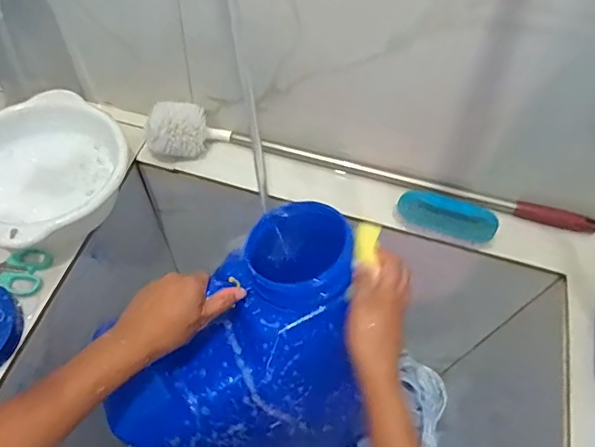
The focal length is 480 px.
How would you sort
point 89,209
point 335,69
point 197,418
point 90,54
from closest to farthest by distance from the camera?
point 197,418, point 89,209, point 335,69, point 90,54

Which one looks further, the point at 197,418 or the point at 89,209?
the point at 89,209

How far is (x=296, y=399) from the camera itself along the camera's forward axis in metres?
0.529

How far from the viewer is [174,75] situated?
728mm

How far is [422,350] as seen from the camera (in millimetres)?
948

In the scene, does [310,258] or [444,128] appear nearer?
[310,258]

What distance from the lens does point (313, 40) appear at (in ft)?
1.845

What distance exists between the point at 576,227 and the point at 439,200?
184 millimetres

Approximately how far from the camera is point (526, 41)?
19.56 inches

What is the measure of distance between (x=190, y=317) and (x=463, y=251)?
0.372m

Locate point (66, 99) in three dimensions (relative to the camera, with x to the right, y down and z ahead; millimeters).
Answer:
(-303, -162, 624)

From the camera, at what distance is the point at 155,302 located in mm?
437

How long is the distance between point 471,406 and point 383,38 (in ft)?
2.120

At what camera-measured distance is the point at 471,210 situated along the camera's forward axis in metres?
0.617

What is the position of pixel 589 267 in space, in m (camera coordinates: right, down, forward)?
(0.361, 0.057, 0.622)

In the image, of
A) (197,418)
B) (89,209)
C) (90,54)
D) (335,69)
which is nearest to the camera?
(197,418)

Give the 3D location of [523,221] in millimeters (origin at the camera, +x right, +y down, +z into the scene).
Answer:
(296, -1, 659)

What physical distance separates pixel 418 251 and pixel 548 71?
9.65 inches

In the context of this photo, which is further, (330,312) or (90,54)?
(90,54)

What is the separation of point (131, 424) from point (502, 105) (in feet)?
1.715

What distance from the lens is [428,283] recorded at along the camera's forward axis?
2.158 feet

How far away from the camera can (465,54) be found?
1.732 ft

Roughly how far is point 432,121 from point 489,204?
14.1 centimetres
